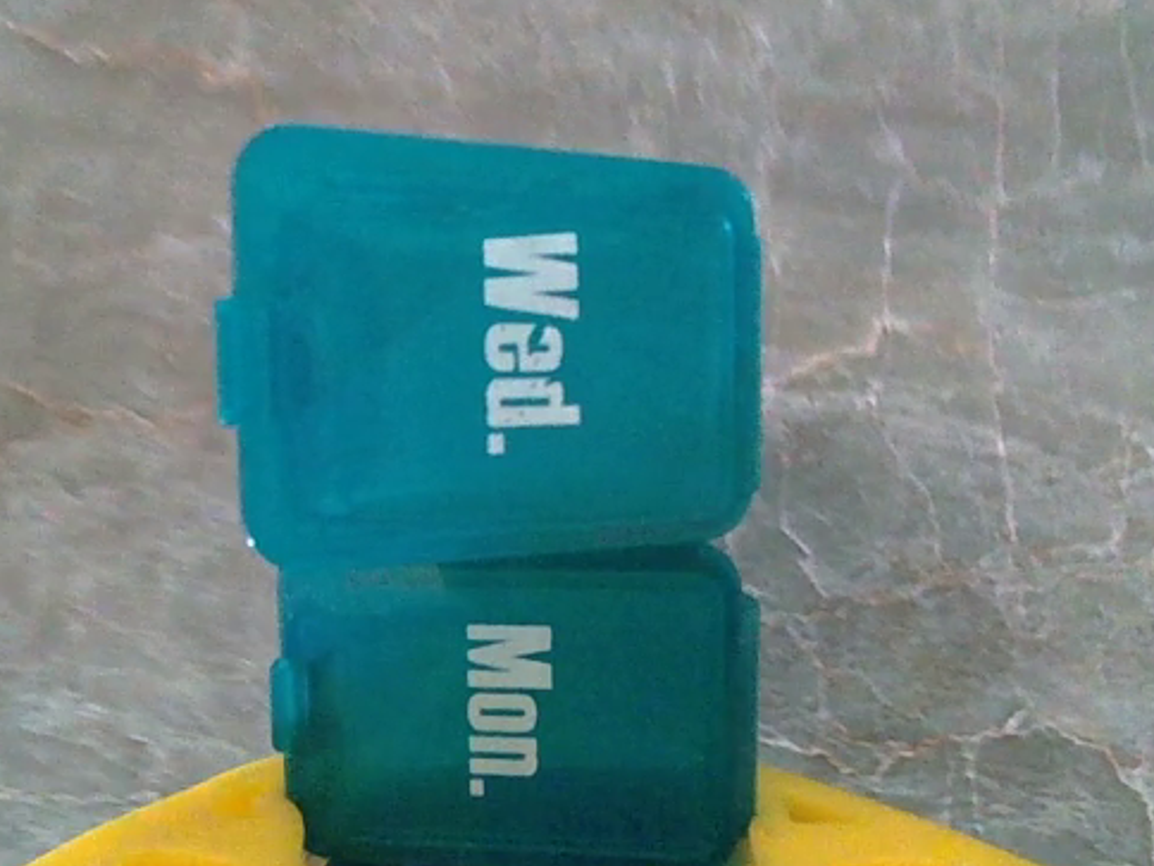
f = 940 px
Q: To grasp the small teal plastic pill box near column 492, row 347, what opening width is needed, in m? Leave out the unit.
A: 0.043
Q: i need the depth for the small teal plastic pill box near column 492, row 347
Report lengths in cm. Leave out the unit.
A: 7.3
